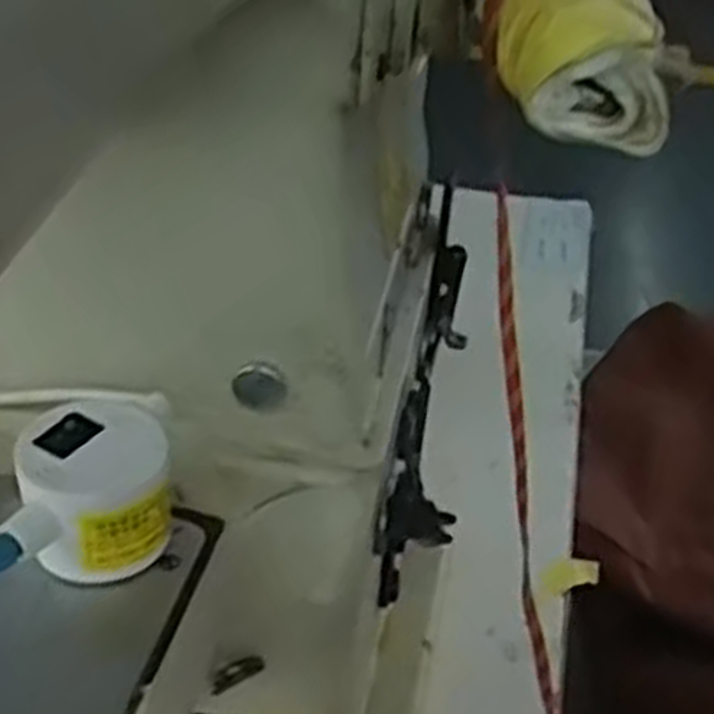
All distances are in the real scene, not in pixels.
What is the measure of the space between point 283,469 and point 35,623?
3.19 inches

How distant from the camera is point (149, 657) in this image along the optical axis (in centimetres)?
27.0

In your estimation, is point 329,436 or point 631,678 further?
point 631,678

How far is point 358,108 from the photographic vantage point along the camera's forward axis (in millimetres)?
266

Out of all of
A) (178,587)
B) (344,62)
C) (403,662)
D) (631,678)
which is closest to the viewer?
(344,62)

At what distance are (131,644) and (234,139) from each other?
0.397 ft

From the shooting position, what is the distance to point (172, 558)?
0.293m

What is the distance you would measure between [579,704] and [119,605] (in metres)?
0.453

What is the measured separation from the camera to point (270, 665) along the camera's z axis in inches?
13.64

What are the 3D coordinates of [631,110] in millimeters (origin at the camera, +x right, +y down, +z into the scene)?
(60, -54, 256)

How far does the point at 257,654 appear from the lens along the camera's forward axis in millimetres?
341

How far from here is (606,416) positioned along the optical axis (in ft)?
2.415

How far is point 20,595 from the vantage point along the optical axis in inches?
11.05

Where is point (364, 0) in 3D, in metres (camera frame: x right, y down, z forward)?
(0.002, -0.075, 0.248)

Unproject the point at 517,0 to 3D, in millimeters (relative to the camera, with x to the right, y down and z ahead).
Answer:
(37, -82, 270)

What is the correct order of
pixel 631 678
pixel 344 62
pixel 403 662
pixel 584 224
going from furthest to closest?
pixel 584 224 → pixel 631 678 → pixel 403 662 → pixel 344 62

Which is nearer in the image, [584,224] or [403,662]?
[403,662]

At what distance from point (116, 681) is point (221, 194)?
0.117 m

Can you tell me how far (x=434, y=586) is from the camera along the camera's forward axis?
18.96 inches

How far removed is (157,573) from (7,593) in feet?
0.120

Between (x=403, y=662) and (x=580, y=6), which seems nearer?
(x=580, y=6)

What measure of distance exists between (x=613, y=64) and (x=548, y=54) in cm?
1.4

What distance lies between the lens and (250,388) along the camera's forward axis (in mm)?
314
